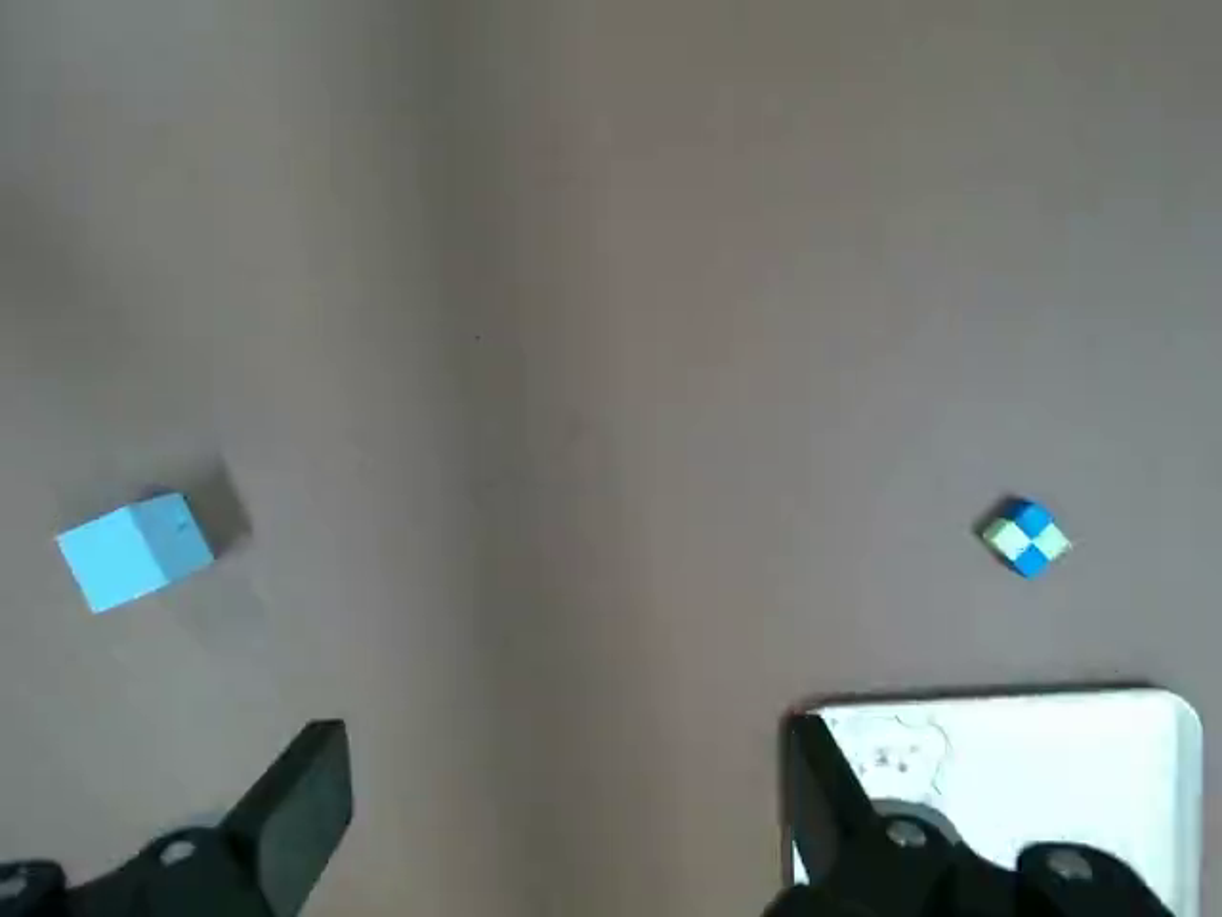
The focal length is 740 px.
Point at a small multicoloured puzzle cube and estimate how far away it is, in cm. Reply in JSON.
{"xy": [1024, 535], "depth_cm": 52.9}
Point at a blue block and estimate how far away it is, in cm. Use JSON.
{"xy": [142, 545], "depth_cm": 50.1}
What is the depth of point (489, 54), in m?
0.511
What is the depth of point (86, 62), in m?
0.518
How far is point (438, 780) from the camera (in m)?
0.581
